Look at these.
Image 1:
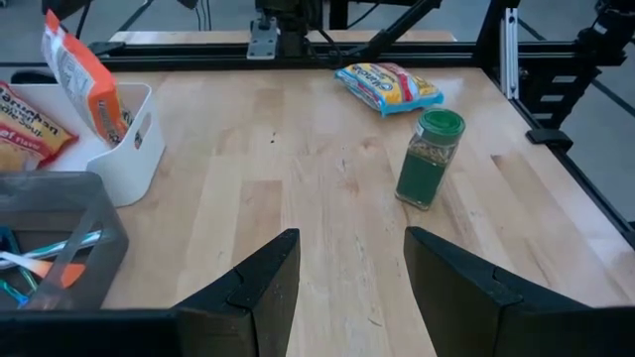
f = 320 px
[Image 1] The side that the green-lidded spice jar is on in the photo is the right.
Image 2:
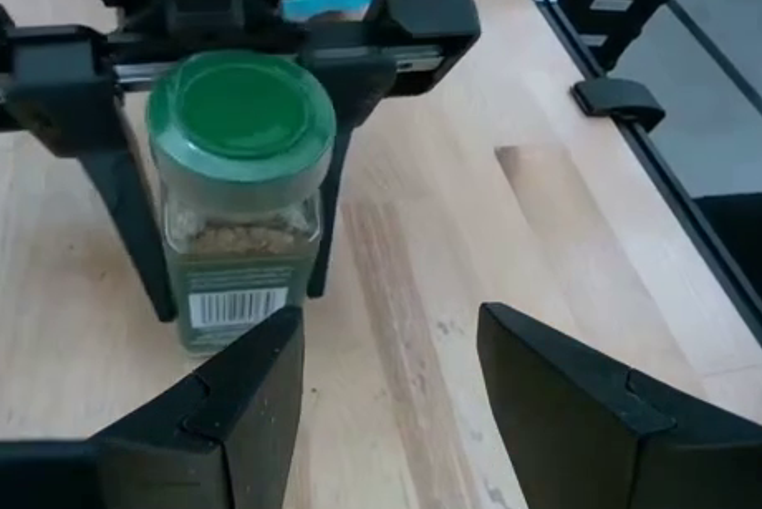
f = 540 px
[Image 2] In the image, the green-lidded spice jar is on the left.
